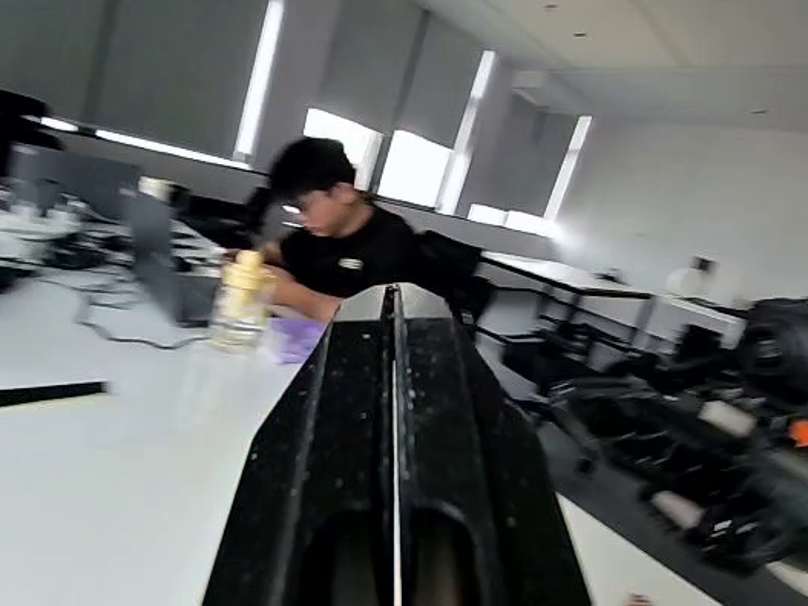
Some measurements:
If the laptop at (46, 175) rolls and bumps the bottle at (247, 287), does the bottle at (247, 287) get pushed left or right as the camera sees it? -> right
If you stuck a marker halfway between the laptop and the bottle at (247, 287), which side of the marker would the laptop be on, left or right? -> left
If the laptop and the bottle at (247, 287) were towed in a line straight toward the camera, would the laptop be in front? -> no
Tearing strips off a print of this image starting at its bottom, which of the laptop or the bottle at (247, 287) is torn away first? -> the bottle
